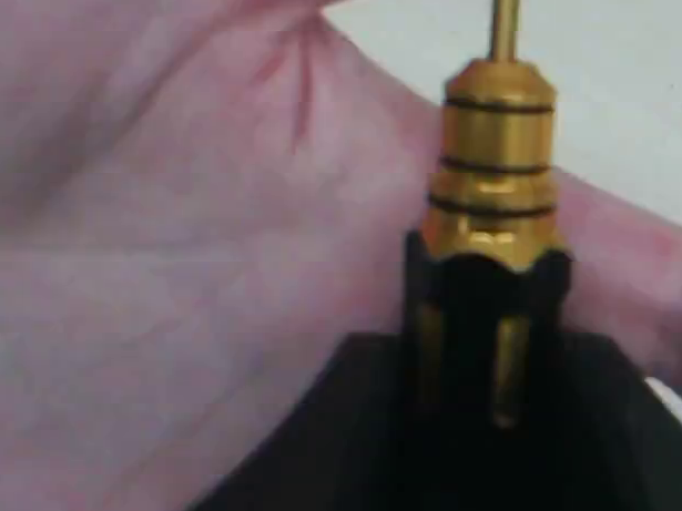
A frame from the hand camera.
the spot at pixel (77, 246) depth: 5.2 inches
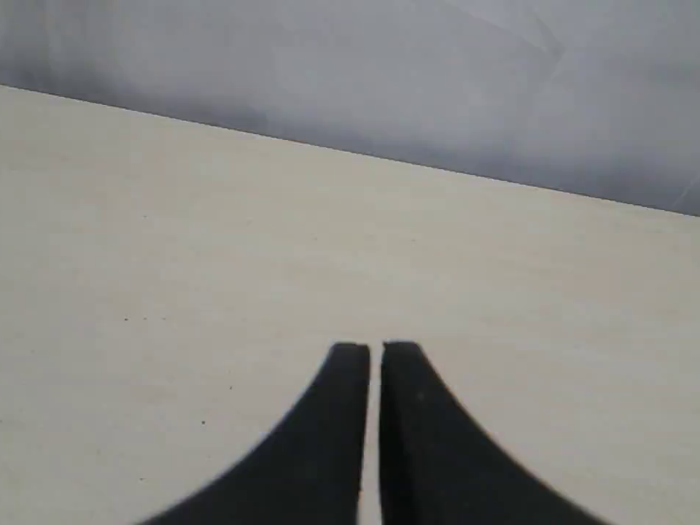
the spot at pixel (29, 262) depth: 17.9 inches
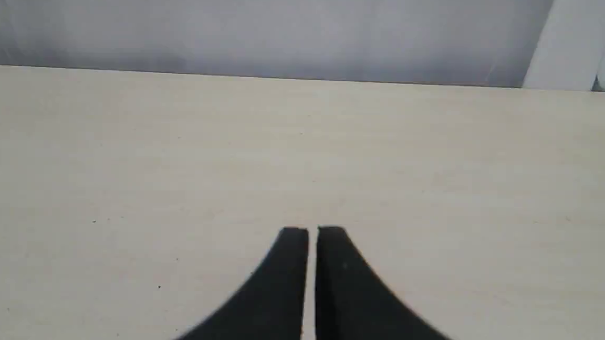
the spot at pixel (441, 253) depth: 15.2 inches
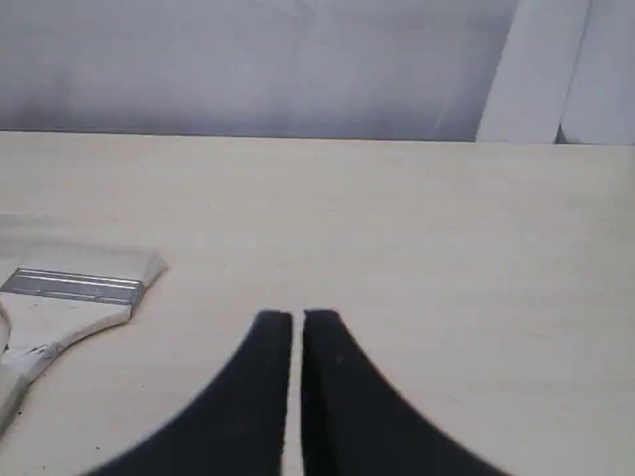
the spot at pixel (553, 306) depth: 17.9 inches
